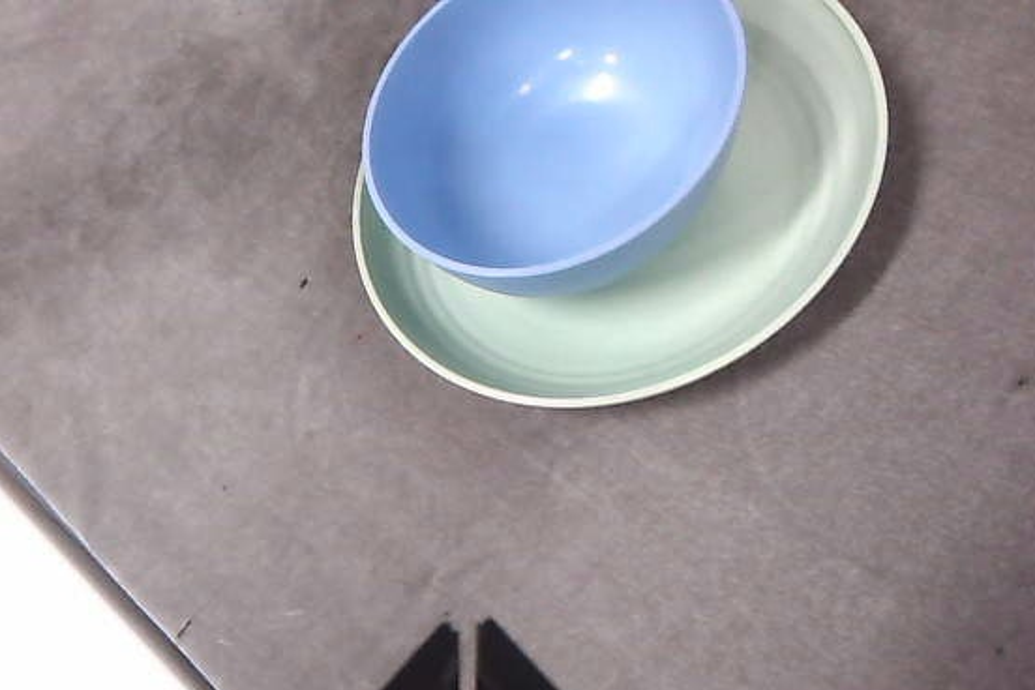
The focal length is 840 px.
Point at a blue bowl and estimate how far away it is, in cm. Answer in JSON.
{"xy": [546, 135], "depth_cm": 35.4}
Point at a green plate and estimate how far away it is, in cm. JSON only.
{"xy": [788, 207], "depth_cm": 30.6}
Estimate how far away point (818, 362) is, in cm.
29.2
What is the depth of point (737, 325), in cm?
29.9
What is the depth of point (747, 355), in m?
0.302
